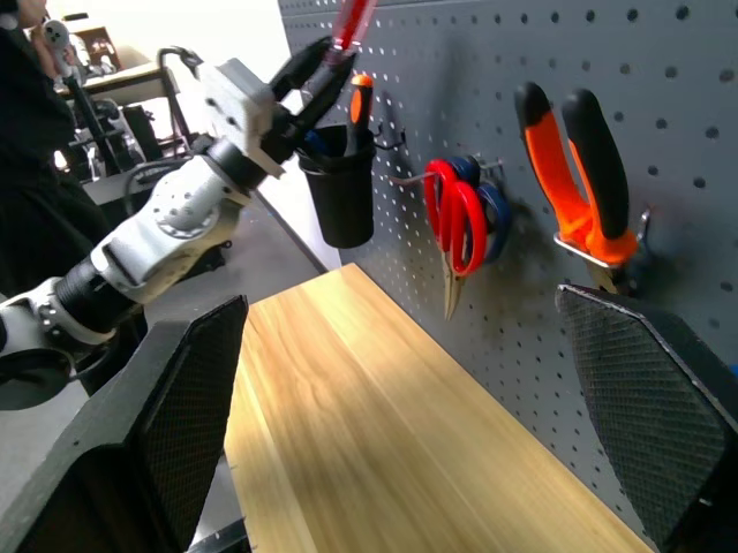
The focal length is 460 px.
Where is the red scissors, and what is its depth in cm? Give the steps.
Position in the image: (452, 204)
Endpoints: (438, 159), (474, 270)
Size in the image = √((474 - 438)² + (270 - 159)²) = 117 px
Actual size ≈ 8.6 cm
Depth = focal length · actual size / size in the image = 460 · 8.6 / 117 = 33.8 cm
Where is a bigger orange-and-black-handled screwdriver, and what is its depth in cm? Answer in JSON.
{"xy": [595, 225], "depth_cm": 22.3}
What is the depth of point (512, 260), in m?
0.37
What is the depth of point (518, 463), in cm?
43.3
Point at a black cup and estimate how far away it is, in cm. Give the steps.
Position in the image: (339, 179)
Endpoints: (310, 187), (371, 187)
Size in the image = 371 - 310 = 61 px
Actual size ≈ 6.2 cm
Depth = focal length · actual size / size in the image = 460 · 6.2 / 61 = 46.8 cm
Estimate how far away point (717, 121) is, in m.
0.20
